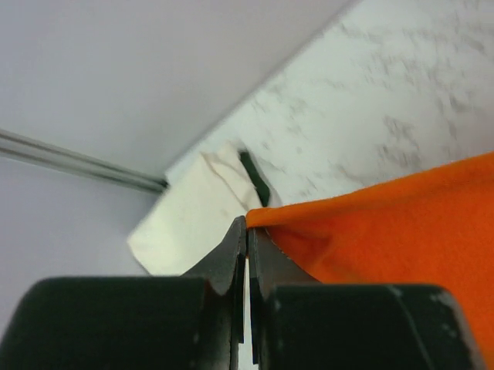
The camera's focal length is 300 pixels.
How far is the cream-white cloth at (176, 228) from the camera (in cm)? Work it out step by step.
Actual size: about 26.2 cm
Edge pixels: (139, 261), (244, 168)
Apparent size = sqrt((244 - 139)^2 + (261 - 168)^2) = 140 px
Distance from the camera = focal length * actual size / apparent size = 300 * 26.2 / 140 = 56.1 cm
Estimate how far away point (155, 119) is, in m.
0.58
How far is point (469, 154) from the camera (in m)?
0.41
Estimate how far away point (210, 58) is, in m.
0.53
